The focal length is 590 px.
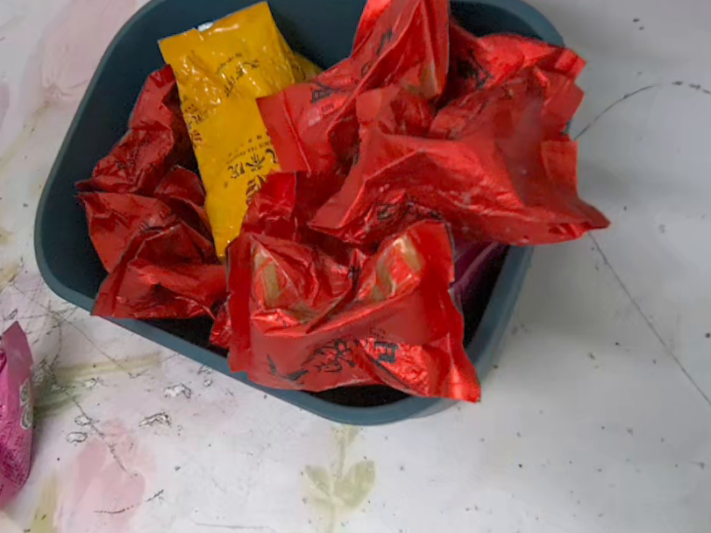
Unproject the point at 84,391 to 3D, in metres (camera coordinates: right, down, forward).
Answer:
(-0.163, 0.070, 0.337)

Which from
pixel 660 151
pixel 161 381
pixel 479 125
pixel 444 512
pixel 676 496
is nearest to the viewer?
pixel 479 125

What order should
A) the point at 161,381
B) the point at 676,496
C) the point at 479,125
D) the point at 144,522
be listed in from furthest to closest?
1. the point at 161,381
2. the point at 144,522
3. the point at 676,496
4. the point at 479,125

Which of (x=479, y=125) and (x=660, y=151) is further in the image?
(x=660, y=151)

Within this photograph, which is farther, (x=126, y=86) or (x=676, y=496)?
(x=126, y=86)

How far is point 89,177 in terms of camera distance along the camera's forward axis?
1.041 ft

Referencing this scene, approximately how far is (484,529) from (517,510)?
1.5 cm

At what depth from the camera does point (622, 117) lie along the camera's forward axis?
279mm

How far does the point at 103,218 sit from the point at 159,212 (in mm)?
34

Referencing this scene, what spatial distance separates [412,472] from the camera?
255mm

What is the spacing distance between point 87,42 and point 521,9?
34.4 cm

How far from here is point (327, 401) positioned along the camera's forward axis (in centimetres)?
21.0

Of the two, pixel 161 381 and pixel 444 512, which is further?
pixel 161 381

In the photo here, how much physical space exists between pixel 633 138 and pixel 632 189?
0.075ft

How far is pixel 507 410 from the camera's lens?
0.823 feet

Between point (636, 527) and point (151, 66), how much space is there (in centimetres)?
31.6

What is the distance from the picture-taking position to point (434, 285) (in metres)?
0.177

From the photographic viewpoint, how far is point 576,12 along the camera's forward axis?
0.305 m

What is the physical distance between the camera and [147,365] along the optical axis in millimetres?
327

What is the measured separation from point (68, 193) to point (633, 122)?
0.908 ft

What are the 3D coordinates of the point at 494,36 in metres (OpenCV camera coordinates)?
(0.046, -0.071, 0.212)

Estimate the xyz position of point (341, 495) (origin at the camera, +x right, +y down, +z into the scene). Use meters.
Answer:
(-0.007, 0.099, 0.262)

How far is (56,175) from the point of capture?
0.304m
